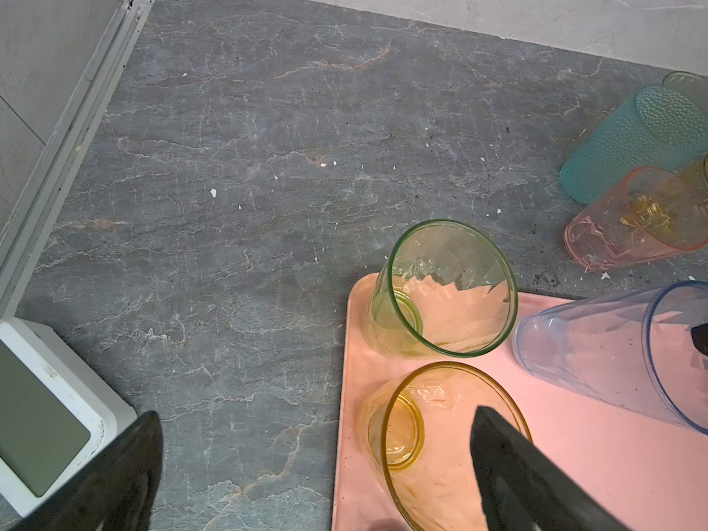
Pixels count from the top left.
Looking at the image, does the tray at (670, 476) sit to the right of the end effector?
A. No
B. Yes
B.

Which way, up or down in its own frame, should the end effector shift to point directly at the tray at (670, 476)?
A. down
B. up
A.

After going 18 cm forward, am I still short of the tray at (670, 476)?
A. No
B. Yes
A.

